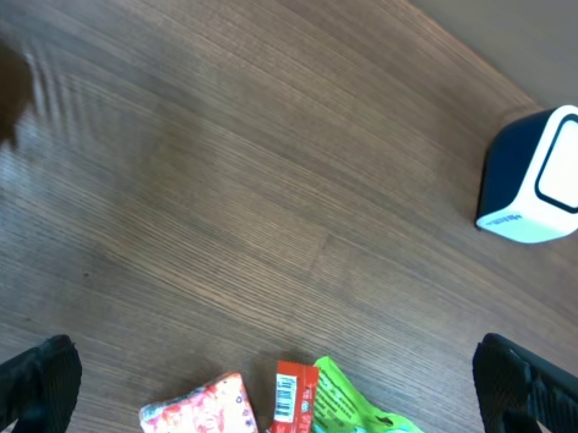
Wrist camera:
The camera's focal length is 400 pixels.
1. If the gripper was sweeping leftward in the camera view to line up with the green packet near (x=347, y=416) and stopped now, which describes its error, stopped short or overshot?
overshot
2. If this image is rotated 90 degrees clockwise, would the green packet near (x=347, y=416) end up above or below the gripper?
below
